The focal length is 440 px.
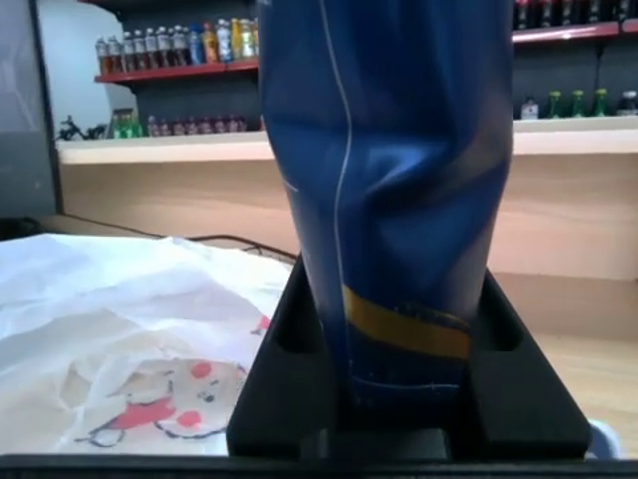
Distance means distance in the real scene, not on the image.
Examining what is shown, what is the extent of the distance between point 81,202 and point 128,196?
90 millimetres

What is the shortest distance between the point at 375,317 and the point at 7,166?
0.644m

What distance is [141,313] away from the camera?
1.181 feet

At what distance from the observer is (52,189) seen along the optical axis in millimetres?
555

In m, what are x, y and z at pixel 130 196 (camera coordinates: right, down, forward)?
(-0.273, -0.063, 0.651)

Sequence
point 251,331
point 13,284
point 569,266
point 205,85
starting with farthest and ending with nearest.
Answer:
point 205,85, point 569,266, point 251,331, point 13,284

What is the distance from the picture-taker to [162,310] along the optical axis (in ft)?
1.184

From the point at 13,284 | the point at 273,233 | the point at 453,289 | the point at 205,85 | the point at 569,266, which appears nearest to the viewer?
the point at 453,289

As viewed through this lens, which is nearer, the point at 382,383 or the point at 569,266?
the point at 382,383

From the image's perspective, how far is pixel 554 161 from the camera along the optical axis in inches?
16.98

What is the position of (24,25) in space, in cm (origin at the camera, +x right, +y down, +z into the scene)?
(-34.5, -25.2, 53.3)

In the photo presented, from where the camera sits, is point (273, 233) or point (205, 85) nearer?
point (273, 233)

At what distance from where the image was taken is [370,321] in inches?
2.41

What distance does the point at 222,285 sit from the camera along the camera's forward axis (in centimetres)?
34.8

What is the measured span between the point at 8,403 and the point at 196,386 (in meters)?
0.134

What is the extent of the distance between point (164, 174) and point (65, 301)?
32.7 cm

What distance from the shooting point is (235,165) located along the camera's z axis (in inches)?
22.36

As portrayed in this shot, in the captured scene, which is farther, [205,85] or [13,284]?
[205,85]

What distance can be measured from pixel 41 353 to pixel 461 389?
0.355 meters

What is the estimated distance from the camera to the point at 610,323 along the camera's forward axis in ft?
1.236

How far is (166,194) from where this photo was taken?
2.058 feet

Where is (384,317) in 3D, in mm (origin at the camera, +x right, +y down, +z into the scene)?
(9, 11, 60)

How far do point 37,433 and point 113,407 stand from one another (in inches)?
1.95
